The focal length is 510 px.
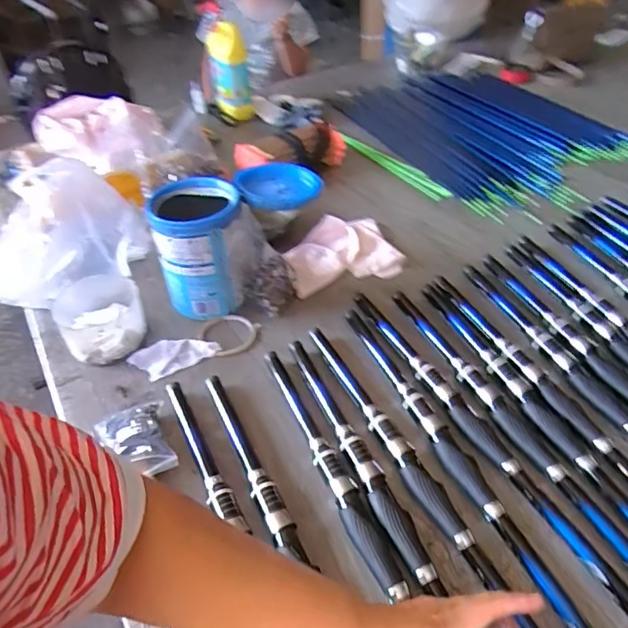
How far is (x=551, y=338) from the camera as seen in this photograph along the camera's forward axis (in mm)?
700

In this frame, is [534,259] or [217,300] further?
[534,259]

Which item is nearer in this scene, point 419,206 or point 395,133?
point 419,206

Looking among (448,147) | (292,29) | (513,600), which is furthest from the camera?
(292,29)

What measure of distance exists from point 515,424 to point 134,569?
17.35 inches

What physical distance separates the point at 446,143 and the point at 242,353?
764 mm

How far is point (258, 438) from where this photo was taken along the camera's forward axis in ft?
2.07

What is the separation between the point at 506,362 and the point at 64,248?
668 mm

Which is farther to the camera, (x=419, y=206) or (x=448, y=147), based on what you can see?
(x=448, y=147)

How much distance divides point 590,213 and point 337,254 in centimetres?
46.6

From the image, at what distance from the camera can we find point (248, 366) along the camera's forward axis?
715 mm

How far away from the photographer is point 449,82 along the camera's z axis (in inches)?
57.51

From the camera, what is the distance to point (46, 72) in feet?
3.48

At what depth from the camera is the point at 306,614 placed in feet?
1.25

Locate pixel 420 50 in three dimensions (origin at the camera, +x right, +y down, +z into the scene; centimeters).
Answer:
(31.2, -77.0, 149.2)

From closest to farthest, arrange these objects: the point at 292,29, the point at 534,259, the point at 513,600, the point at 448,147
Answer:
1. the point at 513,600
2. the point at 534,259
3. the point at 448,147
4. the point at 292,29

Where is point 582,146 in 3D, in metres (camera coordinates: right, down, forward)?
(0.600, -0.375, 1.142)

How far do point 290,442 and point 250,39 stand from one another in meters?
1.70

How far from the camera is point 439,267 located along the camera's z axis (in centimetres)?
85.0

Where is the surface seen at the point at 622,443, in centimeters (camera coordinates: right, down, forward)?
(34.9, 14.7, 57.8)

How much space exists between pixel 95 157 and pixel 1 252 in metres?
0.28

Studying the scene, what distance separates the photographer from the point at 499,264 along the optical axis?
815mm

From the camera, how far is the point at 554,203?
0.94 meters
